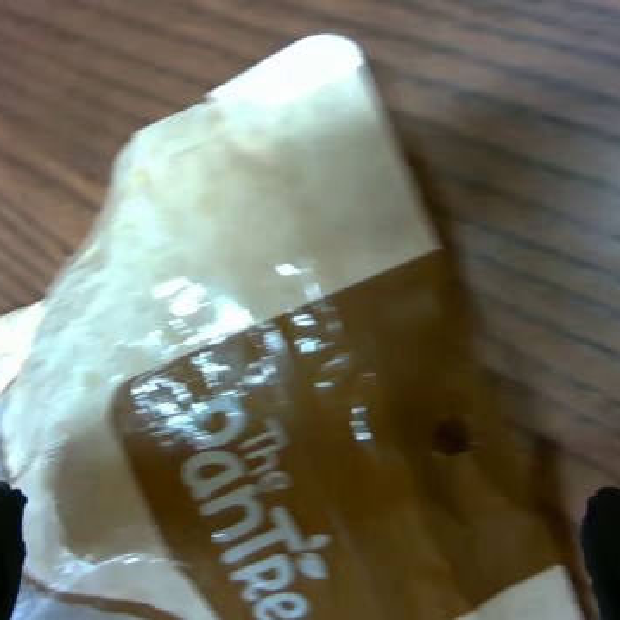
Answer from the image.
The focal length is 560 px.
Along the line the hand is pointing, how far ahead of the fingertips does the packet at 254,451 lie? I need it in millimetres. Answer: 12 mm
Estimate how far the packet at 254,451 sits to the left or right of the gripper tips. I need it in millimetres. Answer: left 11 mm
